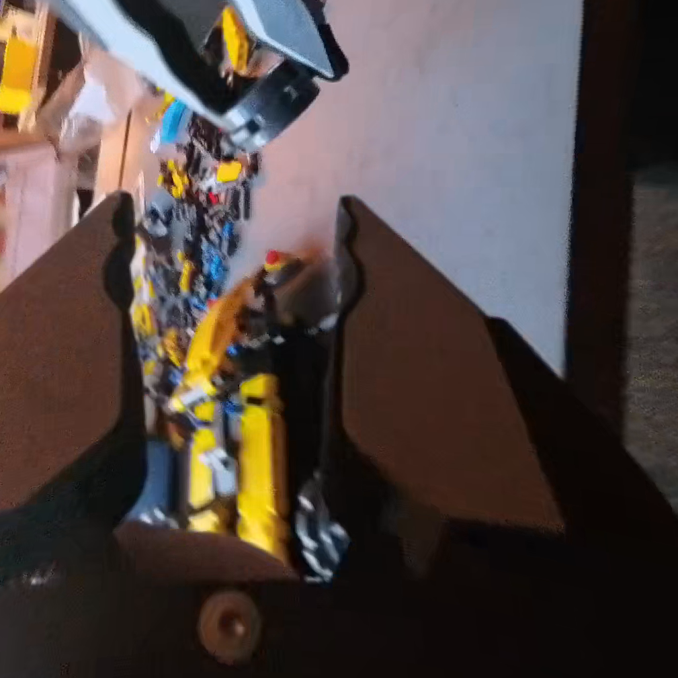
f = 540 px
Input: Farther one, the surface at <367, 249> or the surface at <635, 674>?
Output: the surface at <367, 249>
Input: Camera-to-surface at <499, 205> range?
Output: 19.3 cm
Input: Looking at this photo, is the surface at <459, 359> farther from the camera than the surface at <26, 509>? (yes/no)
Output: yes
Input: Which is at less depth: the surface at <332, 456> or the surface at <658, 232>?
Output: the surface at <332, 456>
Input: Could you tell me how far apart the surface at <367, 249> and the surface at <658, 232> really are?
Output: 84.5 cm
